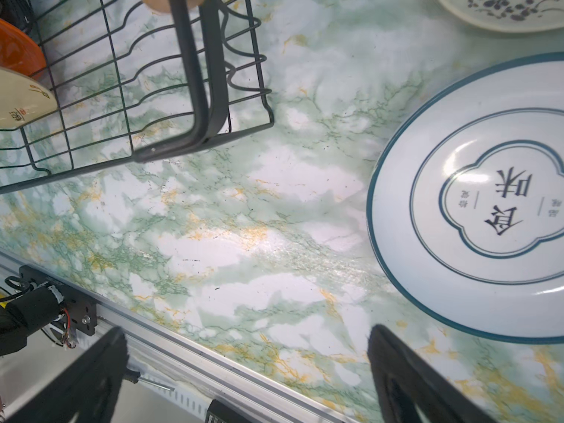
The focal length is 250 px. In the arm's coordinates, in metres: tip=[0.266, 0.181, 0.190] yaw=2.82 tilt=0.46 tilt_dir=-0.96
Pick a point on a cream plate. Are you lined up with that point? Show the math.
Cream plate: pixel (500, 5)
Going straight down, the gripper lands at: (307, 214)
Error right in the picture ≈ 0.126 m
Error up in the picture ≈ 0.158 m
Picture right, in the arm's axes = (cos(yaw), sin(yaw)) = (cos(2.82), sin(2.82)) = (-0.949, 0.316)
Picture up, in the arm's axes = (-sin(yaw), cos(yaw)) = (-0.316, -0.949)
Move = error right × picture right + error up × picture up = 0.126 × (-0.949, 0.316) + 0.158 × (-0.316, -0.949) = (-0.170, -0.110) m
Target = tip + move = (0.266, 0.181) + (-0.170, -0.110) = (0.096, 0.071) m
Length of the move = √((-0.170)² + (-0.110)²) = 0.202 m
Lined up (within 0.02 m)? 0.202 ≥ 0.02, so no
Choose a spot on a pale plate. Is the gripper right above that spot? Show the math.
Pale plate: pixel (476, 194)
Going straight down, the gripper lands at: (307, 214)
Error right in the picture ≈ 0.122 m
Error up in the picture ≈ 0.035 m
Picture right, in the arm's axes = (cos(yaw), sin(yaw)) = (cos(2.82), sin(2.82)) = (-0.949, 0.316)
Picture up, in the arm's axes = (-sin(yaw), cos(yaw)) = (-0.316, -0.949)
Move = error right × picture right + error up × picture up = 0.122 × (-0.949, 0.316) + 0.035 × (-0.316, -0.949) = (-0.127, 0.005) m
Target = tip + move = (0.266, 0.181) + (-0.127, 0.005) = (0.139, 0.186) m
Length of the move = √((-0.127)² + 0.005²) = 0.127 m
Lined up (within 0.02 m)? 0.127 ≥ 0.02, so no
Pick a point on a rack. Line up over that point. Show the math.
Rack: pixel (73, 143)
Going straight down, the gripper lands at: (307, 214)
Error right in the picture ≈ -0.348 m
Error up in the picture ≈ 0.067 m
Picture right, in the arm's axes = (cos(yaw), sin(yaw)) = (cos(2.82), sin(2.82)) = (-0.949, 0.316)
Picture up, in the arm's axes = (-sin(yaw), cos(yaw)) = (-0.316, -0.949)
Move = error right × picture right + error up × picture up = -0.348 × (-0.949, 0.316) + 0.067 × (-0.316, -0.949) = (0.309, -0.174) m
Target = tip + move = (0.266, 0.181) + (0.309, -0.174) = (0.575, 0.007) m
Length of the move = √(0.309² + (-0.174)²) = 0.355 m
Already lined up (within 0.02 m)? 0.355 ≥ 0.02, so no
